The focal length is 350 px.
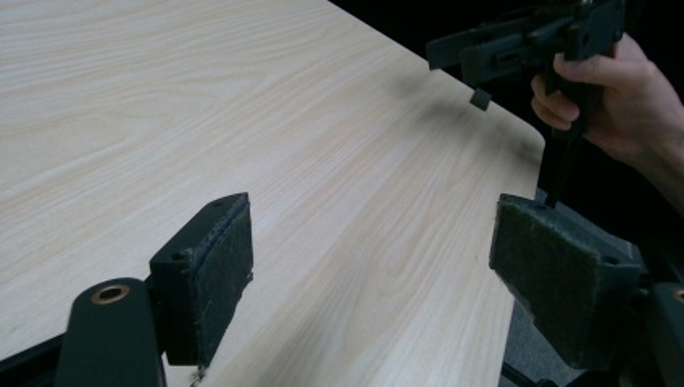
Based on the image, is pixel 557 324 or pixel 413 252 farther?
pixel 413 252

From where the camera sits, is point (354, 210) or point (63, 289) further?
point (354, 210)

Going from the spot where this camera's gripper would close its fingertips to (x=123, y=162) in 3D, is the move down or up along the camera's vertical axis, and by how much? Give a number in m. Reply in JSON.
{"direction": "up", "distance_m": 0.024}

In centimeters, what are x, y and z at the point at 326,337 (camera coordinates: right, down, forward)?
(-0.7, 6.4, 15.6)

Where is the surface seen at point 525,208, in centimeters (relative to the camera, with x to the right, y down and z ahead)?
(4.5, 0.4, 8.6)

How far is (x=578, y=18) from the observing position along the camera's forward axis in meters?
0.23

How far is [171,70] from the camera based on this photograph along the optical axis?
244mm

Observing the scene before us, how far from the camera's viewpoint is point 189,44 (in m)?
0.27

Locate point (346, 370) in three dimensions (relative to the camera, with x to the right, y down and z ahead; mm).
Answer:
(2, 75, 149)

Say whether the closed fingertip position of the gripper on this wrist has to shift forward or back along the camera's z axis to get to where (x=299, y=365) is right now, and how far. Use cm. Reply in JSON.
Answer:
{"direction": "forward", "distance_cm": 3.0}

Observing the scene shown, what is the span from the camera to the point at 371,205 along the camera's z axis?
222 mm

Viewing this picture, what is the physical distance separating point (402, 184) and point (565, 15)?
169 mm

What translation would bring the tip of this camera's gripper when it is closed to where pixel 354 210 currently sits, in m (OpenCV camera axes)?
(-0.002, 0.003, 0.100)

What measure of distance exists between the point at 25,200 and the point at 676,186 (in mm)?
438

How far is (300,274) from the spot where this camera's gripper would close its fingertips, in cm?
7.3

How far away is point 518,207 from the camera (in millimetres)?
88

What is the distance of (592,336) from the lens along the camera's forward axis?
6.8cm

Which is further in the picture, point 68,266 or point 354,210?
point 354,210

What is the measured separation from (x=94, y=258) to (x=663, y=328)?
17.8 cm

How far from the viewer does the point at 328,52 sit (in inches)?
13.63

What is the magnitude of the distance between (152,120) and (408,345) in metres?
0.19

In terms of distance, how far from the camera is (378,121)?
29.1 centimetres

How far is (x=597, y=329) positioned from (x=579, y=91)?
280 mm

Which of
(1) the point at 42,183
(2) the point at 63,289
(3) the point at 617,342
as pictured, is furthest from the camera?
(1) the point at 42,183

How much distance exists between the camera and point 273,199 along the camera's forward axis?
0.20m

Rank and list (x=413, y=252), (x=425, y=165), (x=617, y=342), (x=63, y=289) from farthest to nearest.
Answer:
(x=425, y=165), (x=413, y=252), (x=63, y=289), (x=617, y=342)

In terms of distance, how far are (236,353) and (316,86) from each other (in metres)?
0.22
